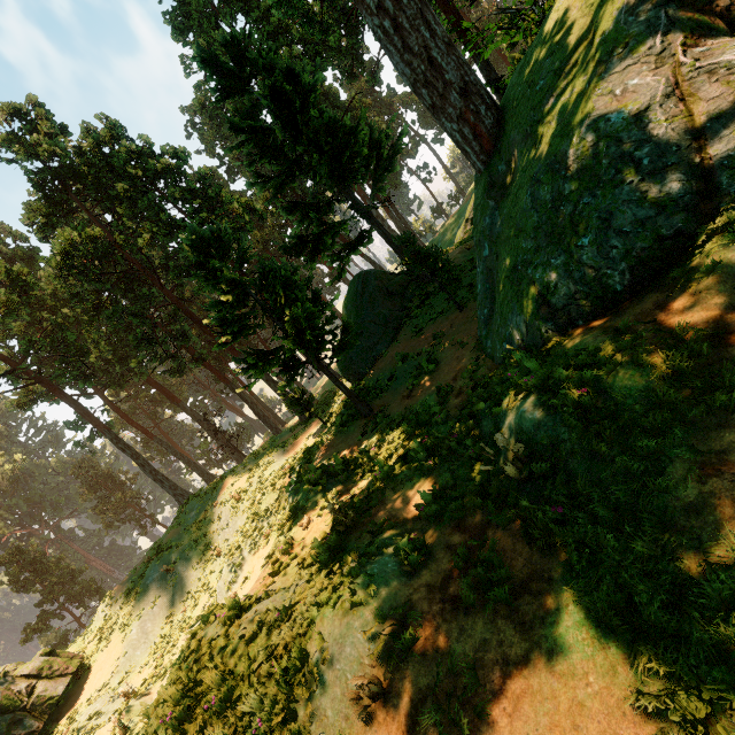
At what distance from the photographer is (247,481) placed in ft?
75.2

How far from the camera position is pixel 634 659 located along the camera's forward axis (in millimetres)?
2908

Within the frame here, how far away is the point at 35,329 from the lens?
35.4m

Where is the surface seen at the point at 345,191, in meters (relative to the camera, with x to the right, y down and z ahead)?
(-1.02, -8.06, 16.81)

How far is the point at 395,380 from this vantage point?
13.9m

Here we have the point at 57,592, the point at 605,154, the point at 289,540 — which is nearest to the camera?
the point at 605,154

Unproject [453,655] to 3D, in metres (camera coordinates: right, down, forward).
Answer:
(0.97, 3.28, 4.19)

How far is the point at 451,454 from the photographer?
314 inches

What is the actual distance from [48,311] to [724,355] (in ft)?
156

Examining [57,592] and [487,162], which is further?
[57,592]

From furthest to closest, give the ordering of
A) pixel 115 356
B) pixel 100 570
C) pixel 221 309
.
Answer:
pixel 100 570 > pixel 115 356 > pixel 221 309

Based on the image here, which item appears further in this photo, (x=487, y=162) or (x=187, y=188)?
(x=187, y=188)

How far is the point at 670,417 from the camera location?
3738 millimetres

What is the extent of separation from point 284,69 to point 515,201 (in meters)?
10.9

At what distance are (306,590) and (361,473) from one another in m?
3.88

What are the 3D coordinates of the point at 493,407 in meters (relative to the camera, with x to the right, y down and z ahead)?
(2.38, 0.75, 6.95)

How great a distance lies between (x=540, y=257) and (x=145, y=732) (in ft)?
36.4

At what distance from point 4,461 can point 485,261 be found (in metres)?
97.7

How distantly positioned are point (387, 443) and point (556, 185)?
7.44m

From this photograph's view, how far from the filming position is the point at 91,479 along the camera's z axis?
57.5 metres

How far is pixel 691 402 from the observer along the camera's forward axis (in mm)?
3766

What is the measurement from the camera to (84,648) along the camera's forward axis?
22469 mm
